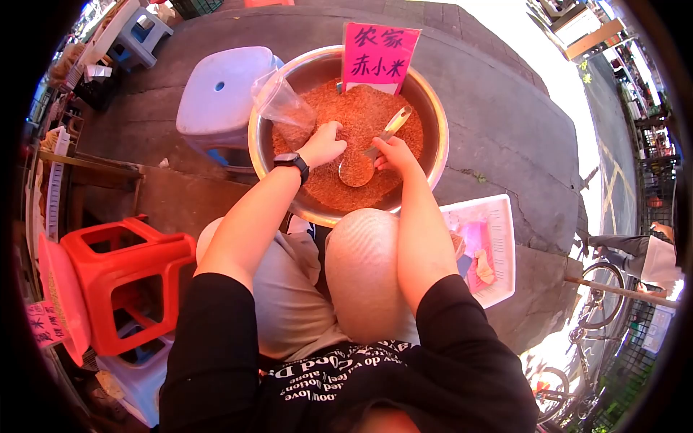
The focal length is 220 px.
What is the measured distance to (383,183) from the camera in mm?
508

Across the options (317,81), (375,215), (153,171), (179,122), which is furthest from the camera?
(153,171)

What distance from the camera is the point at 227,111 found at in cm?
40.6

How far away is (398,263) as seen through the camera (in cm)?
28.1

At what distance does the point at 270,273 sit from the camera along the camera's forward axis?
0.313 m

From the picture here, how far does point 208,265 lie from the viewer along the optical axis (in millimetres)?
193

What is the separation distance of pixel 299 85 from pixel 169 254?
612 mm

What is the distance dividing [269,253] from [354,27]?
0.424m

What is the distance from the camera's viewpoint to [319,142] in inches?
14.07

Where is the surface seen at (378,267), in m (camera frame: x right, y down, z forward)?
(0.034, 0.064, 0.277)

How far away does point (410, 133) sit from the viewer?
49.0cm

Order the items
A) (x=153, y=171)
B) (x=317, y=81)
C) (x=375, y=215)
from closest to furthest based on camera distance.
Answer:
(x=375, y=215) → (x=317, y=81) → (x=153, y=171)

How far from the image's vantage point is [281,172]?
0.297 metres

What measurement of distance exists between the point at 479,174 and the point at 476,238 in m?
0.367

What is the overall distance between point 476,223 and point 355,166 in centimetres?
49.2

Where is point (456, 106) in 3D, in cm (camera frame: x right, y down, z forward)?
(48.3, -51.2, 84.7)

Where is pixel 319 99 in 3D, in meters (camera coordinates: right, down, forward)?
(-0.076, -0.282, 0.475)

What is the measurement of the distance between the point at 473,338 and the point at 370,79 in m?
0.498

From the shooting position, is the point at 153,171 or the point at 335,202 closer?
the point at 335,202

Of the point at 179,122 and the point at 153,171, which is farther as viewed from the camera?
the point at 153,171

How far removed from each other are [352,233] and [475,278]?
0.626 meters

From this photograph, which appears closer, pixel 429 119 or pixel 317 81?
pixel 429 119

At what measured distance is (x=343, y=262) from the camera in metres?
0.289
